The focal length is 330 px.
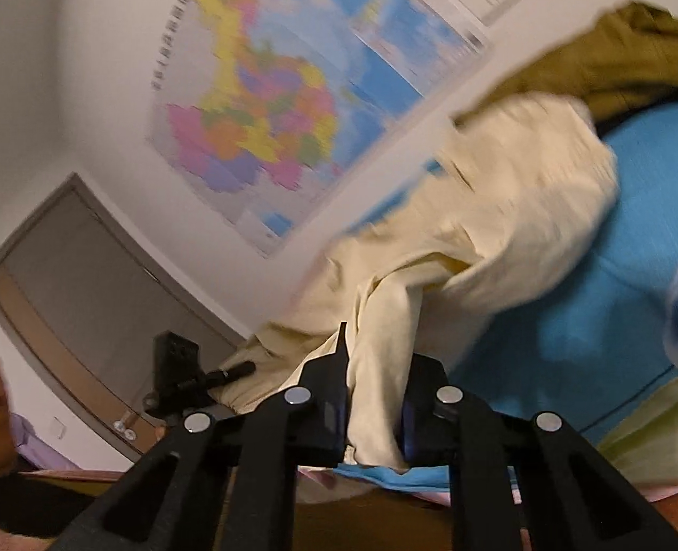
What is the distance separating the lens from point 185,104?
767 millimetres

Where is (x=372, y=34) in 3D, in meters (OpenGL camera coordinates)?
(0.046, 0.399, -0.441)

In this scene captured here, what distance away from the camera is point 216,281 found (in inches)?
56.03

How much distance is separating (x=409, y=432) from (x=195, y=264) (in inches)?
59.20

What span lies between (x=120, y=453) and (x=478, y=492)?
75.04 inches

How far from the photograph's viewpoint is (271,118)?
68.3cm

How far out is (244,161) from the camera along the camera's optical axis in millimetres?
827

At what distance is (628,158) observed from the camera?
197 millimetres

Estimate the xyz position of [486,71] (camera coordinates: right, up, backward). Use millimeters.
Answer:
(216, 306, -389)

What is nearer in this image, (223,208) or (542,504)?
(542,504)

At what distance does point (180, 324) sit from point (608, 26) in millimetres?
1812

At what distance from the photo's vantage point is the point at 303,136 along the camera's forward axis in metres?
0.681

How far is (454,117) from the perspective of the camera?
45.7 centimetres

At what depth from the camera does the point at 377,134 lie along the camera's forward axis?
588 millimetres

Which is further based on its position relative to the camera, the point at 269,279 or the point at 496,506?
the point at 269,279

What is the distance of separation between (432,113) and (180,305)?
4.914 feet

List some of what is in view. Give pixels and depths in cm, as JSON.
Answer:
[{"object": "map", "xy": [282, 120], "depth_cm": 67.3}]
